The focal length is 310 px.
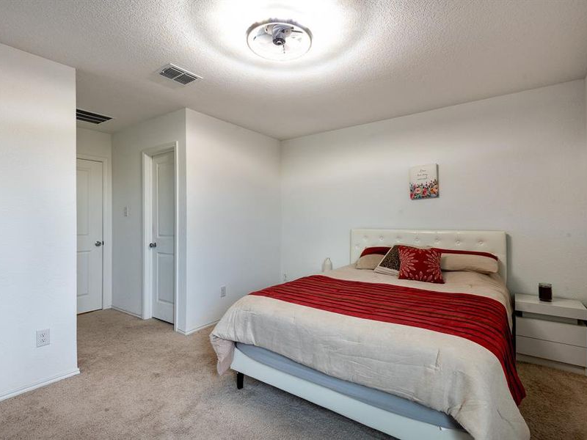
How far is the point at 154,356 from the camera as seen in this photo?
2735 mm

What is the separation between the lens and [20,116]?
7.07 feet

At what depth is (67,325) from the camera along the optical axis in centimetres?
237

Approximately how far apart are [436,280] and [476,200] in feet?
3.59

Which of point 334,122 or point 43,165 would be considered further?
point 334,122

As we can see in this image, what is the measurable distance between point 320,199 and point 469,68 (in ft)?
7.47

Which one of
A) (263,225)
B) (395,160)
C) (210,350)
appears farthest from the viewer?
(263,225)

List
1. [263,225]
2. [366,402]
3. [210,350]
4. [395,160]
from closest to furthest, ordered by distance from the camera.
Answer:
[366,402] < [210,350] < [395,160] < [263,225]

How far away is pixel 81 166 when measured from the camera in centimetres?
395

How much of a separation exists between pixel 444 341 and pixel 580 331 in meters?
1.81

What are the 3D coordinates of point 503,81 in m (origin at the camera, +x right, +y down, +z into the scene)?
(1.83, -1.20, 2.70)

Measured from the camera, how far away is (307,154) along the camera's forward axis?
14.5ft

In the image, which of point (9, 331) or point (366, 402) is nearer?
point (366, 402)

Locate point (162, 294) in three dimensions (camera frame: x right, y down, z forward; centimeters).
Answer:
(-157, 89, 369)

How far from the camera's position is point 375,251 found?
11.4ft

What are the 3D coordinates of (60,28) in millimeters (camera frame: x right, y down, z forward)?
(-1466, -1202, 1937)

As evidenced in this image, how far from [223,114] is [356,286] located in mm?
2385

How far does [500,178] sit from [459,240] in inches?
28.0

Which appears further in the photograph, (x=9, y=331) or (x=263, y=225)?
(x=263, y=225)

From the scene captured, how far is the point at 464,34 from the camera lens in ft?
6.61

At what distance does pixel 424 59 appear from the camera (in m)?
2.32

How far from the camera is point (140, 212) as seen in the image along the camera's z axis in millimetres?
3805

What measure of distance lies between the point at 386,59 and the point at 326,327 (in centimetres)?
196
